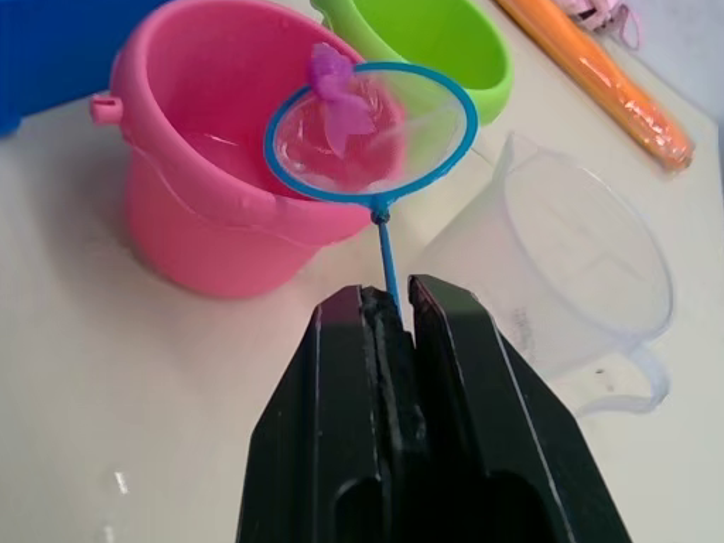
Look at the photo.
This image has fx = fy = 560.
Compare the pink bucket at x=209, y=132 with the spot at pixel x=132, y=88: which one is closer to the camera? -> the spot at pixel x=132, y=88
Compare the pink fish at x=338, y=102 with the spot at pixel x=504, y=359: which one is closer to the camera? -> the spot at pixel x=504, y=359
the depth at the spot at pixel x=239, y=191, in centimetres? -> 18.0 cm
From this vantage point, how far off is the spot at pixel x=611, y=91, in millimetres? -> 576 mm
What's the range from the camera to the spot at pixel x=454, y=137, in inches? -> 7.3 in
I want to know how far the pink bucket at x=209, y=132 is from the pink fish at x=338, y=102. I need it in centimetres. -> 9.4 cm
